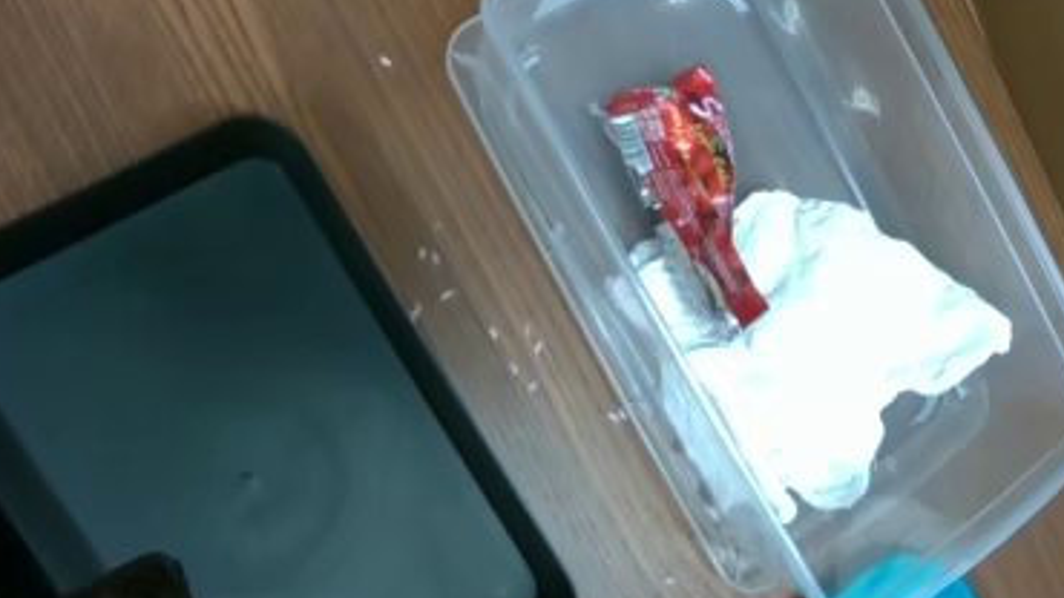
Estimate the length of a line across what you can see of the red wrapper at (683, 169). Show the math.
Physical size ≈ 12.2 cm
Edge pixels: (655, 87), (734, 315)
Size in the image = √((734 - 655)² + (315 - 87)²) = 241 px
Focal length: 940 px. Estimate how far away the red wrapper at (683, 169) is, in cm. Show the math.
Depth = focal length · physical size / size in the image = 940 · 12.2 / 241 = 47.6 cm
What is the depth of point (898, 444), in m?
0.52
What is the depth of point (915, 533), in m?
0.50
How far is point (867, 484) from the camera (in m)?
0.50
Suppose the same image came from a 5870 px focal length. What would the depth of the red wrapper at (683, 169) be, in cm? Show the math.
Depth = focal length · physical size / size in the image = 5870 · 12.2 / 241 = 297.2 cm
